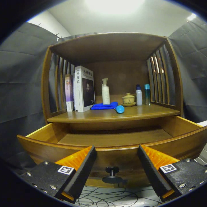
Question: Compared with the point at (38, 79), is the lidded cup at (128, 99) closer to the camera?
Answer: yes

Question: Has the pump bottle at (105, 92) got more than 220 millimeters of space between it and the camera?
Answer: yes

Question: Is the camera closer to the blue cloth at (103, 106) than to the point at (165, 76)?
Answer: no

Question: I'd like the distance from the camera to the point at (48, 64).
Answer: I'd estimate 34.3 centimeters.

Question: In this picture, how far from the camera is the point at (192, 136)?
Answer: Close to 11.3 centimeters.

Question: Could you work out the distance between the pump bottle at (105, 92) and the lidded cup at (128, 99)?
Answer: Best guess: 14.0 centimeters.

